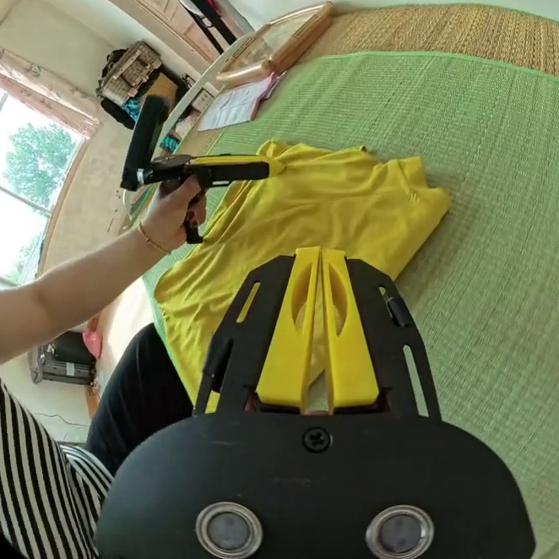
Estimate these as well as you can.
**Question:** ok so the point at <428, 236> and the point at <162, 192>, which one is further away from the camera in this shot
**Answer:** the point at <162, 192>

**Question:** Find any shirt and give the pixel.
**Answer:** <332, 200>

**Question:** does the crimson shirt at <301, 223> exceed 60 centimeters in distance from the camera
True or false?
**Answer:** I don't see any crimson shirt in this image.

